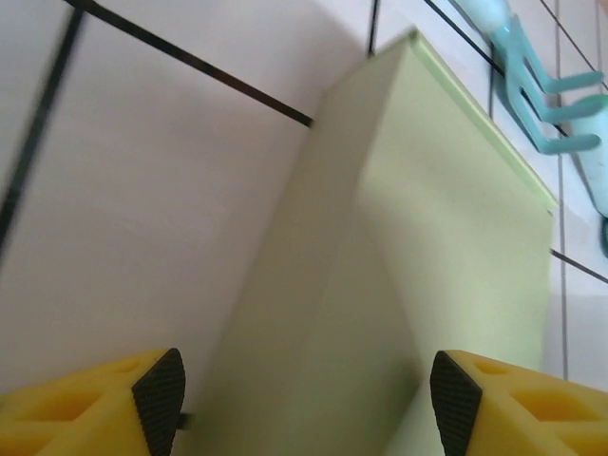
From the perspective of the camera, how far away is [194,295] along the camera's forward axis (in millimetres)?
104

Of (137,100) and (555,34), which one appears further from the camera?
(555,34)

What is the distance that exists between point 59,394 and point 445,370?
80 mm

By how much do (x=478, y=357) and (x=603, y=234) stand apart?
1.036ft

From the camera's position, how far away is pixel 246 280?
0.375 feet

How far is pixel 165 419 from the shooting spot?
3.33 inches

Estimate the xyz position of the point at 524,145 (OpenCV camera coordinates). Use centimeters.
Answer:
(14.5, -5.5, 24.2)

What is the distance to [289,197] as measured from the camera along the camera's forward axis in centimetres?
11.9

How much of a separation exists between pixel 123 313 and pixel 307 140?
81mm

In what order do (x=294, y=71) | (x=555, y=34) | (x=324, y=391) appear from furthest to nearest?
1. (x=555, y=34)
2. (x=294, y=71)
3. (x=324, y=391)

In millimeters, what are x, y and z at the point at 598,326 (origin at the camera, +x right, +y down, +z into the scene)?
(226, 73, 284)

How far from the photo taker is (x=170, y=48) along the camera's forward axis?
4.26 inches

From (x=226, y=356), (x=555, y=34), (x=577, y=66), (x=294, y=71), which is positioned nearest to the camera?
(x=226, y=356)

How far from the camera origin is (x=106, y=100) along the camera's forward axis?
0.317ft

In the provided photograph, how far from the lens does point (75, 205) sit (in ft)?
0.294

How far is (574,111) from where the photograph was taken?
256 millimetres

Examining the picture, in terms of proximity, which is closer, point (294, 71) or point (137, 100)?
point (137, 100)

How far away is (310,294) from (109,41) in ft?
0.277

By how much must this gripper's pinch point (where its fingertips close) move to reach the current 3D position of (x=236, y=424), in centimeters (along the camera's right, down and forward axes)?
(-1.6, 0.9, -1.2)

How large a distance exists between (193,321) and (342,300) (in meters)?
0.046

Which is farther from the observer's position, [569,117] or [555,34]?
[555,34]

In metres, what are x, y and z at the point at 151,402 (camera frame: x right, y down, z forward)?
(-0.031, 0.036, 0.077)

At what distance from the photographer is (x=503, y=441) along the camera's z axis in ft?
0.204

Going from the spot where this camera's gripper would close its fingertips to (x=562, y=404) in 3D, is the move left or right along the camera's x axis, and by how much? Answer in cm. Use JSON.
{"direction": "right", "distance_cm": 4.6}

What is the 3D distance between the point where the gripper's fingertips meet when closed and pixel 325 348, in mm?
20

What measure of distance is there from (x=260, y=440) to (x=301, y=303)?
0.028 metres

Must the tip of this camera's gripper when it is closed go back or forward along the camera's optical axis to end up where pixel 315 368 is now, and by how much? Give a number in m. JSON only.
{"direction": "back", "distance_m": 0.018}
